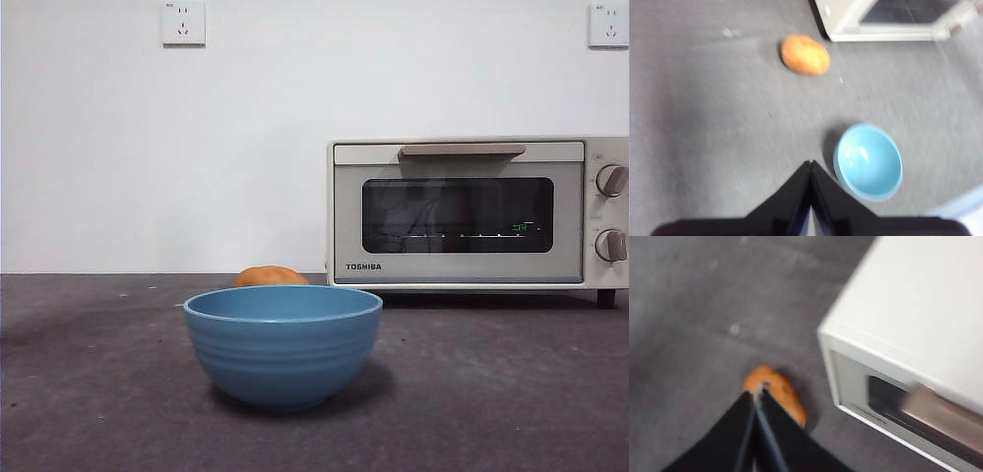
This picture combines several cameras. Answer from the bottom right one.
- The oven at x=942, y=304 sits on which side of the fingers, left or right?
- Right.
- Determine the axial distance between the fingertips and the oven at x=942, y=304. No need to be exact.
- 188 millimeters.
